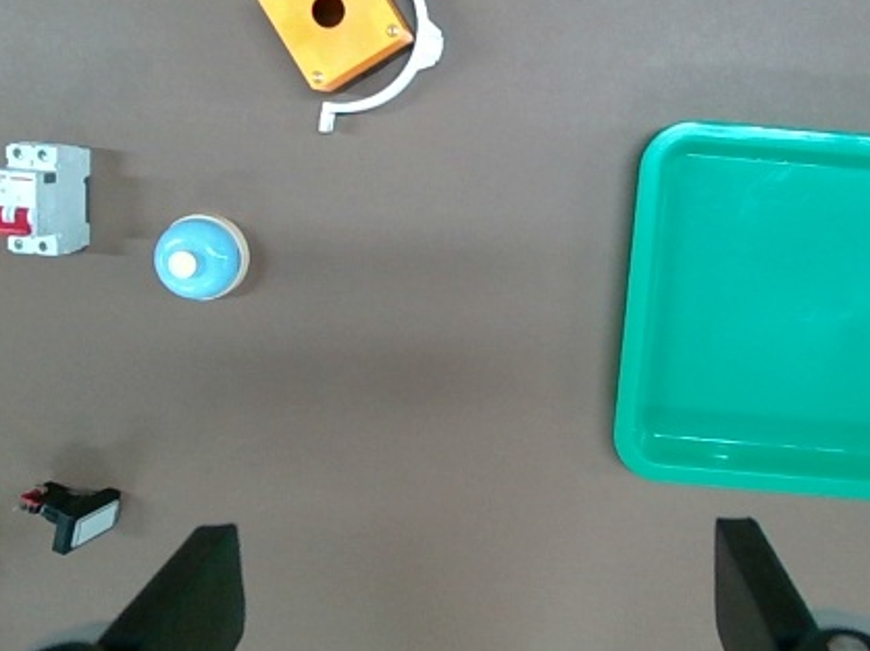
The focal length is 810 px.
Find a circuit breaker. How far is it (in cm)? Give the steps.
Location: (34, 206)
Opposite edges: (34, 255), (37, 142)
Span in the image = √((37 - 34)² + (255 - 142)²) = 113 px
Real span ≈ 7.8 cm
Distance from the camera = focal length · real span / span in the image = 810 · 7.8 / 113 = 55.9 cm
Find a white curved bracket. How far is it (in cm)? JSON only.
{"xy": [427, 50], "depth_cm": 55.8}
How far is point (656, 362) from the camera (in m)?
0.601
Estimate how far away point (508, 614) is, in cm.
63.4
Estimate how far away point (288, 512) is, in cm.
62.7
